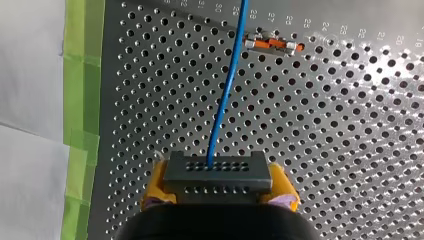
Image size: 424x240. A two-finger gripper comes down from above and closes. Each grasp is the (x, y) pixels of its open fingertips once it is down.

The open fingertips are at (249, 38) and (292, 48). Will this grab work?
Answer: No

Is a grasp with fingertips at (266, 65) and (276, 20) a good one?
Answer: Yes

